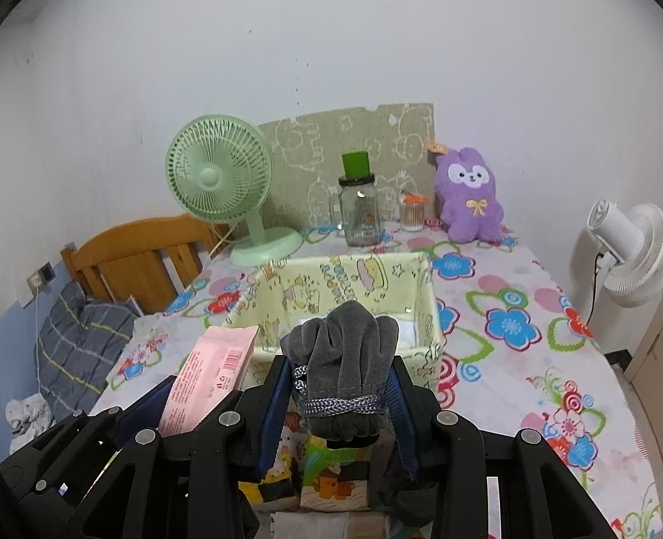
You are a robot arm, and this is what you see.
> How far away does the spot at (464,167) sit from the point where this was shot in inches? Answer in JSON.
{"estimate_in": 21.0}
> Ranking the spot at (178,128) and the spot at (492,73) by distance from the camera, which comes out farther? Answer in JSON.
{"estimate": "spot at (178,128)"}
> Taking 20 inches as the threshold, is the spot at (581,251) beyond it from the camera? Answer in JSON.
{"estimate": true}
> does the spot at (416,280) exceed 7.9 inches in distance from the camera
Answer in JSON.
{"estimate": true}
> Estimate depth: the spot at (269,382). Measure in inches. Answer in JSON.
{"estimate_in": 3.8}
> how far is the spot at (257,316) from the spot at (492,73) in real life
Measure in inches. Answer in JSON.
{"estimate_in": 27.5}
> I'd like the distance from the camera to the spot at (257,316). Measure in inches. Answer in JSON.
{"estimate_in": 12.3}
